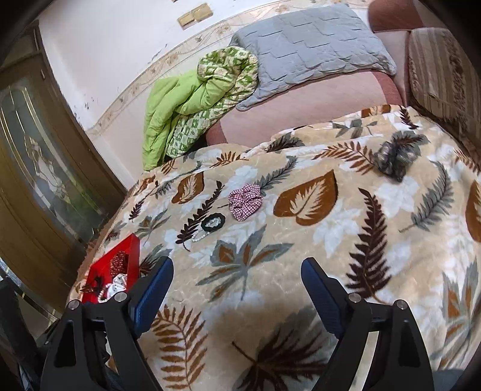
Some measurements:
For a 4 cm opening, is the plaid pink scrunchie narrow enough?
[a] No
[b] Yes
Answer:
[a] No
Kindly provide the distance between the plaid pink scrunchie at (244, 200) and the red tray at (131, 244).
[a] 52 cm
[b] 22 cm
[c] 14 cm
[d] 34 cm
Answer:
[d] 34 cm
Give me the depth of the red tray.
[a] 45 cm
[b] 26 cm
Answer:
[a] 45 cm
